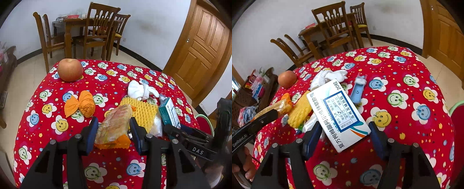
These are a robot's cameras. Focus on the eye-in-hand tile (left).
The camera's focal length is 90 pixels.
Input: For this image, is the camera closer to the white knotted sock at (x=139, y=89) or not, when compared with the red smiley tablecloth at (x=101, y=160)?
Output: no
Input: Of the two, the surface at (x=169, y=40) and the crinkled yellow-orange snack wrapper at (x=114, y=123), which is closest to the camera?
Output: crinkled yellow-orange snack wrapper at (x=114, y=123)
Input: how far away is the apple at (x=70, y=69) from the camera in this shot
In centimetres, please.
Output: 20
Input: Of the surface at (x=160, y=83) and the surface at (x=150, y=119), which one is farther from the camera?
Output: surface at (x=160, y=83)
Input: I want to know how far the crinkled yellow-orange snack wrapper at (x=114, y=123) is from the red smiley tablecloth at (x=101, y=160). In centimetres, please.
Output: 8
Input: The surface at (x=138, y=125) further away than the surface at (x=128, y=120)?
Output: yes
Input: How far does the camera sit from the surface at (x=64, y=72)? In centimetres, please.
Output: 20
